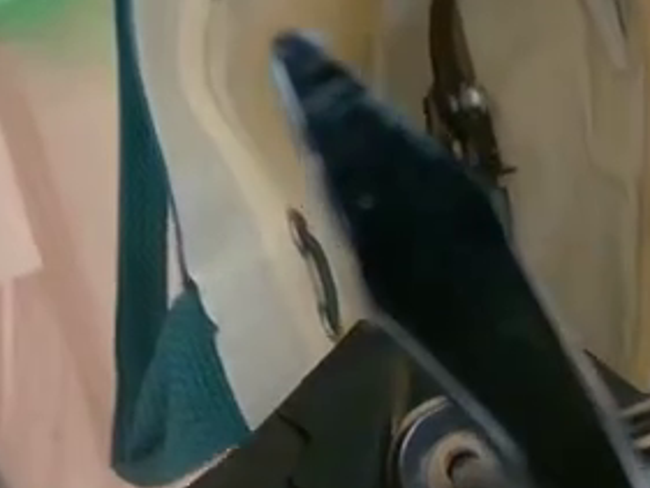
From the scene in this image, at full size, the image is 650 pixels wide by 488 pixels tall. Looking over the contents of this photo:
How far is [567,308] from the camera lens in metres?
0.238

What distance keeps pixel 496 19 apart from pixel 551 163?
52mm

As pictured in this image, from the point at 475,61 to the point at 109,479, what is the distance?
196 mm

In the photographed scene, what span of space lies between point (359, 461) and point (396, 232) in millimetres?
21

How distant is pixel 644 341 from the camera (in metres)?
0.232

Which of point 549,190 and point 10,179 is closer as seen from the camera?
point 549,190

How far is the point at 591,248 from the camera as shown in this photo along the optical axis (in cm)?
23.7

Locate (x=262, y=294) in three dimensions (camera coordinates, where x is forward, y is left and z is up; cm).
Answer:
(12.1, 1.0, -0.8)

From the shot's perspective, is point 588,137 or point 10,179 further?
point 10,179

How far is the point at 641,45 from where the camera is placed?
9.23 inches

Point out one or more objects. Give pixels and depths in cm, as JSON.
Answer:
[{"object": "shears", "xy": [470, 334], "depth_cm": 6.9}]

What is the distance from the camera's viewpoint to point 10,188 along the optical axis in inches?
11.46

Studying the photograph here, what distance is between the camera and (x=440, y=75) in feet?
0.809

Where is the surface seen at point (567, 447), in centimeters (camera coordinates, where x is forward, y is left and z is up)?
(6.7, -2.2, -1.8)

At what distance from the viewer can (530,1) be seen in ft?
0.798

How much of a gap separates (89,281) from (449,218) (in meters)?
0.235

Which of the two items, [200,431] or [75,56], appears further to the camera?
[75,56]

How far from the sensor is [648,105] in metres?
0.232
